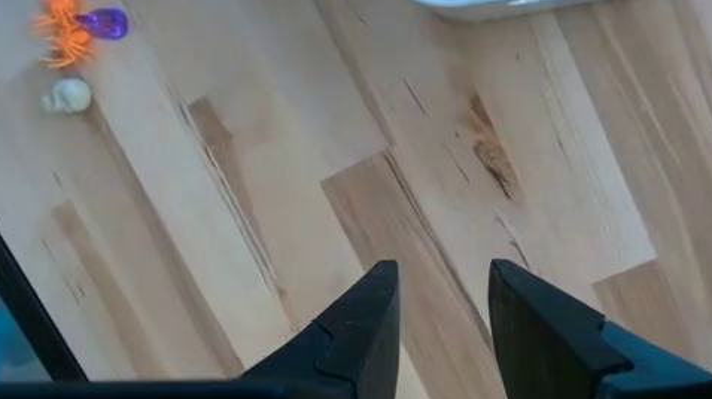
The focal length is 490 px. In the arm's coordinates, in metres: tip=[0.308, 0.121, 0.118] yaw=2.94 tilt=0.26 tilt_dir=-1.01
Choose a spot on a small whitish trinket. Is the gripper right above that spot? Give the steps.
Small whitish trinket: at (70, 99)
Where the gripper would land: (476, 191)
Error right in the image ≈ -0.198 m
Error up in the image ≈ 0.042 m
Image right, in the arm's axes = (cos(yaw), sin(yaw)) = (cos(2.94), sin(2.94)) = (-0.980, 0.200)
Image up, in the arm's axes = (-sin(yaw), cos(yaw)) = (-0.200, -0.980)
Move = error right × image right + error up × image up = -0.198 × (-0.980, 0.200) + 0.042 × (-0.200, -0.980) = (0.186, -0.081) m
Target = tip + move = (0.308, 0.121) + (0.186, -0.081) = (0.494, 0.040) m
Length of the move = √(0.186² + (-0.081)²) = 0.203 m
Lined up (within 0.02 m)? 0.203 ≥ 0.02, so no
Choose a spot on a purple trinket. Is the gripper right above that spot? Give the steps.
Purple trinket: at (103, 23)
Where the gripper would land: (476, 191)
Error right in the image ≈ -0.185 m
Error up in the image ≈ 0.080 m
Image right, in the arm's axes = (cos(yaw), sin(yaw)) = (cos(2.94), sin(2.94)) = (-0.980, 0.200)
Image up, in the arm's axes = (-sin(yaw), cos(yaw)) = (-0.200, -0.980)
Move = error right × image right + error up × image up = -0.185 × (-0.980, 0.200) + 0.080 × (-0.200, -0.980) = (0.165, -0.115) m
Target = tip + move = (0.308, 0.121) + (0.165, -0.115) = (0.473, 0.006) m
Length of the move = √(0.165² + (-0.115)²) = 0.201 m
Lined up (within 0.02 m)? 0.201 ≥ 0.02, so no
